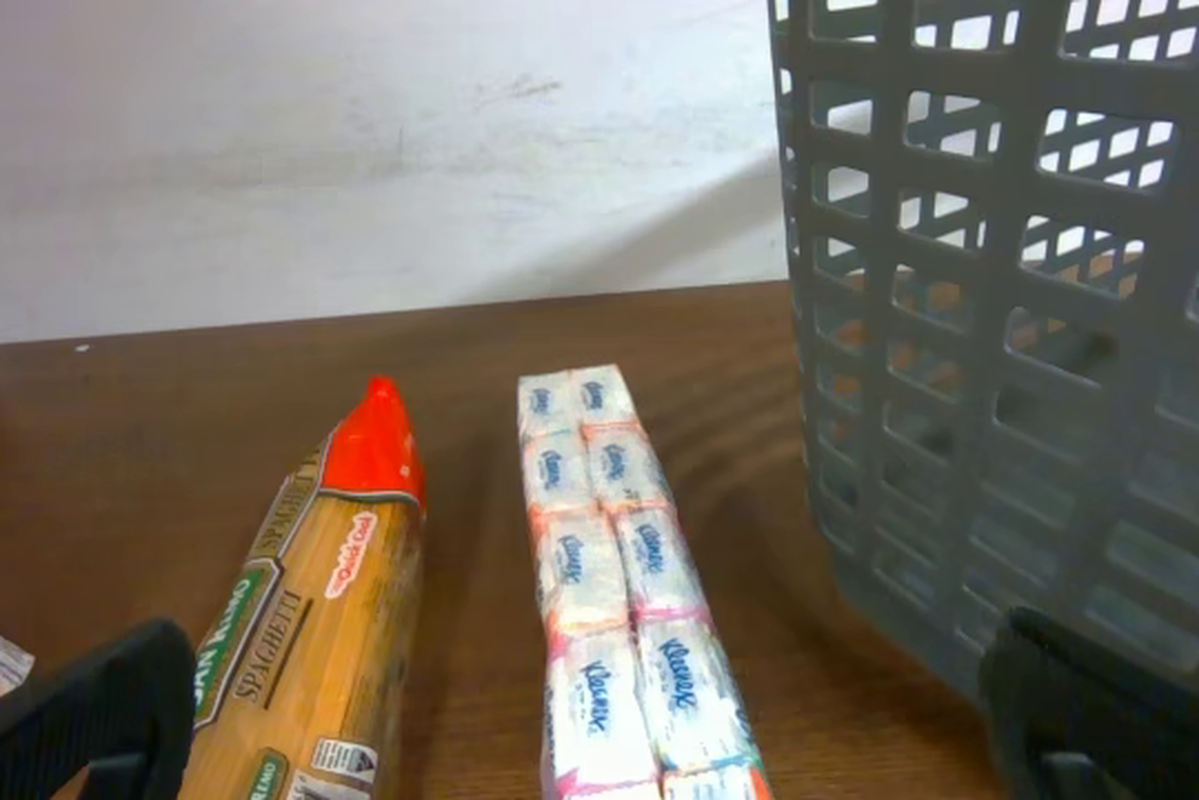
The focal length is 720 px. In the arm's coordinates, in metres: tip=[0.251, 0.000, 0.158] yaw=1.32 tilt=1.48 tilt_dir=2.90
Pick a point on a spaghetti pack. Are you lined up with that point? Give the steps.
Spaghetti pack: at (323, 623)
Going straight down, the gripper lands: below the picture
Gap right in the picture ~ -0.129 m
Gap up in the picture ~ 0.133 m
Picture right, in the arm's axes = (cos(yaw), sin(yaw)) = (cos(1.32), sin(1.32)) = (0.248, 0.969)
Picture up, in the arm's axes = (-sin(yaw), cos(yaw)) = (-0.969, 0.248)
Move = gap right * picture right + gap up * picture up = -0.129 * (0.248, 0.969) + 0.133 * (-0.969, 0.248) = (-0.161, -0.092) m
Target = tip + move = (0.251, 0.000) + (-0.161, -0.092) = (0.090, -0.092) m
Length of the move = sqrt((-0.161)**2 + (-0.092)**2) = 0.185 m
Lined up (within 0.02 m)? 0.185 >= 0.02, so no
